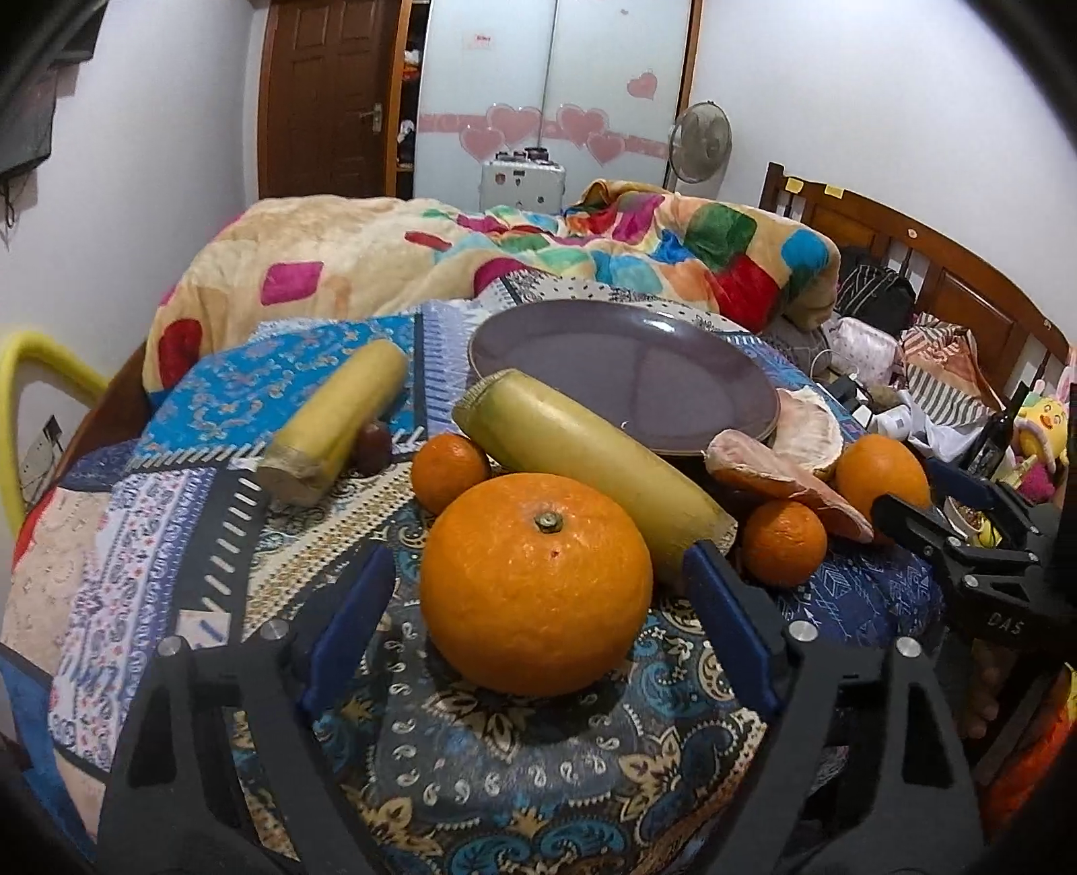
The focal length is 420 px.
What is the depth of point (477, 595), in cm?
8.7
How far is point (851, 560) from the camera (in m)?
0.152
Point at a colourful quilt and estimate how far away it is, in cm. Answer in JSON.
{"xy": [327, 256], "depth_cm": 51.1}
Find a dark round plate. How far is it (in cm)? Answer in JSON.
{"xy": [667, 381], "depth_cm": 26.0}
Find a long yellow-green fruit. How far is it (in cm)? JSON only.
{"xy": [308, 451], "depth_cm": 15.0}
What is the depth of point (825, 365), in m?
0.743
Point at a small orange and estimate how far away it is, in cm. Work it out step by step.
Pixel: (446, 466)
Endpoints: (414, 491), (477, 446)
Size in pixels = sqrt((477 - 414)**2 + (491 - 446)**2) = 77 px
Actual size ~ 3.1 cm
Depth = focal length * actual size / size in pixels = 420 * 3.1 / 77 = 16.9 cm
